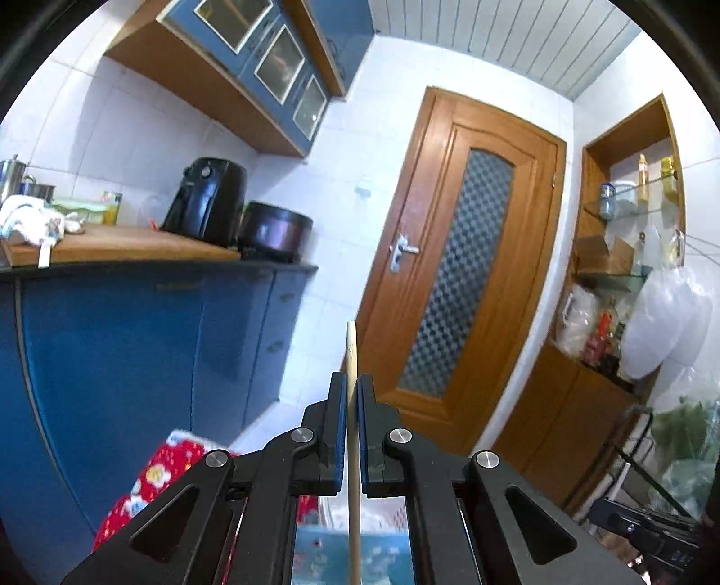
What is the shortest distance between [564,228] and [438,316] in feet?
2.816

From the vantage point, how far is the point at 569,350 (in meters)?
0.917

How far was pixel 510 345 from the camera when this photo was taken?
1247 mm

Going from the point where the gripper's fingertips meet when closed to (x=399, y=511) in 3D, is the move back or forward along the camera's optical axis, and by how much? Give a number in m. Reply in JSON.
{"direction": "forward", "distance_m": 0.164}

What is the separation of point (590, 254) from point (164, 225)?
162.1cm

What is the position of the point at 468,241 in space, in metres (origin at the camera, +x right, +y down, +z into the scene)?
(0.539, -0.318, 1.220)

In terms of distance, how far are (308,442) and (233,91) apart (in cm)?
99.7

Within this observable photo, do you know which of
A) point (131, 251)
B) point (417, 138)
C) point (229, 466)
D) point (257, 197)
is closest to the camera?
point (229, 466)

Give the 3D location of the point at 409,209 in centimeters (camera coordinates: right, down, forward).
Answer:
(25.5, -46.5, 123.0)

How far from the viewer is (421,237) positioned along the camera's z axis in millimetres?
1240

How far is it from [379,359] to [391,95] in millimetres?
1414

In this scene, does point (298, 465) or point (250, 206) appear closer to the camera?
point (298, 465)

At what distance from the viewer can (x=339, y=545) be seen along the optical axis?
16.2 centimetres

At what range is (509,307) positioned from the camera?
122.7 cm

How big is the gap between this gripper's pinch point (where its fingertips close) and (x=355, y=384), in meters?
0.014

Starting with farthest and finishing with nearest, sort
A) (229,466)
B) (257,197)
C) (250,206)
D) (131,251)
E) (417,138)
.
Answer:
(257,197)
(417,138)
(250,206)
(131,251)
(229,466)

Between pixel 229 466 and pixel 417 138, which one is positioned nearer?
pixel 229 466

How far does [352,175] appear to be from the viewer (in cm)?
127.1

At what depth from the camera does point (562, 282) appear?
3.546ft

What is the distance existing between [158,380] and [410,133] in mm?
1450

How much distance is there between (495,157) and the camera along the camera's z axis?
1.132 meters

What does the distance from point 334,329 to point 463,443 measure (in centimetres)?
96.0

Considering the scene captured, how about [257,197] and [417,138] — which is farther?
[257,197]

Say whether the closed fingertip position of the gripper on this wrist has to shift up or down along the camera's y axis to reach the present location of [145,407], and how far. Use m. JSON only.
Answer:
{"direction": "down", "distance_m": 0.186}

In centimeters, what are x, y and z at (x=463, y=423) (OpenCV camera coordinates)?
(58.5, 61.4, 132.6)

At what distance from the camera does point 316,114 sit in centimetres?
115.3

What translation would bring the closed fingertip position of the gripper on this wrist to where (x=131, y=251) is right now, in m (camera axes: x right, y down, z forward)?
(-0.357, -0.127, 0.202)
